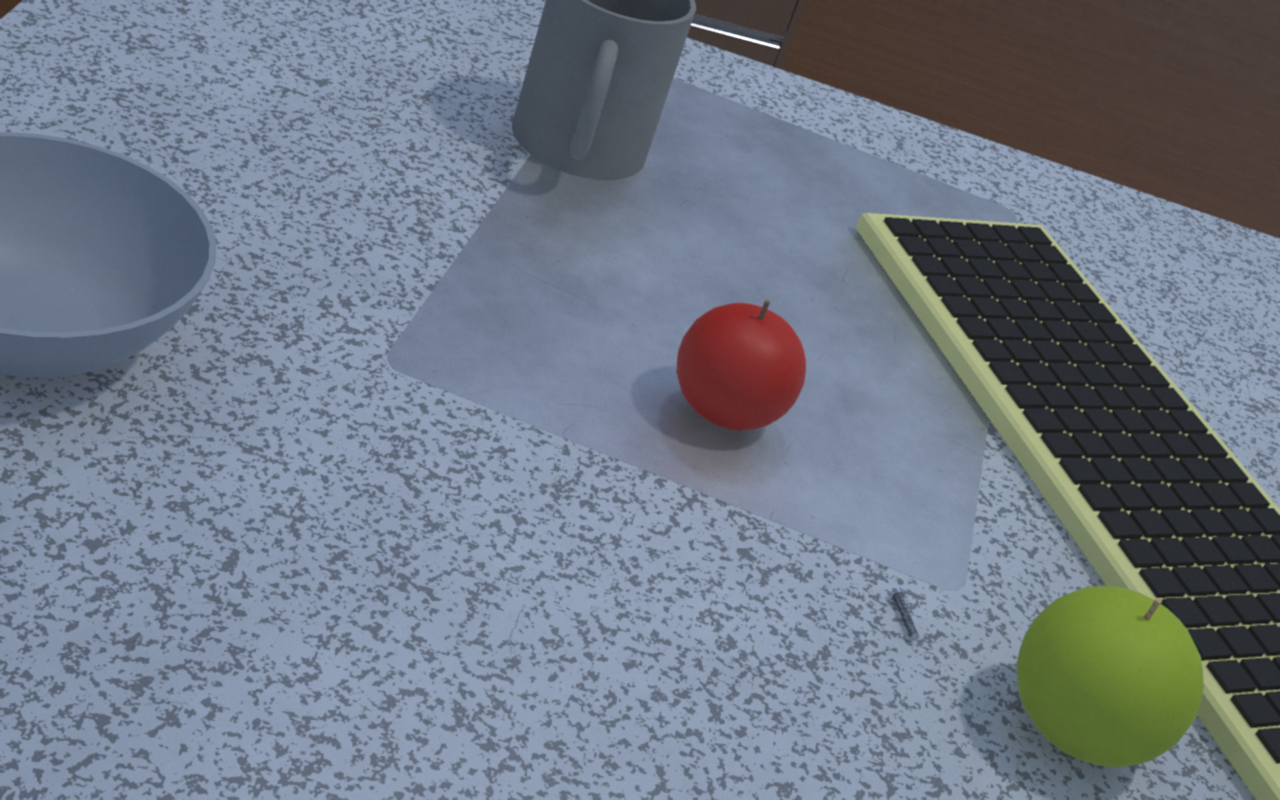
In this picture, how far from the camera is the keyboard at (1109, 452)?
Maybe 84.7 centimetres.
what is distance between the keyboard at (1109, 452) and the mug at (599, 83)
Around 32.2 centimetres, point to point.
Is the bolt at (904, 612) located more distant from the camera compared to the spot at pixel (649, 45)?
No.
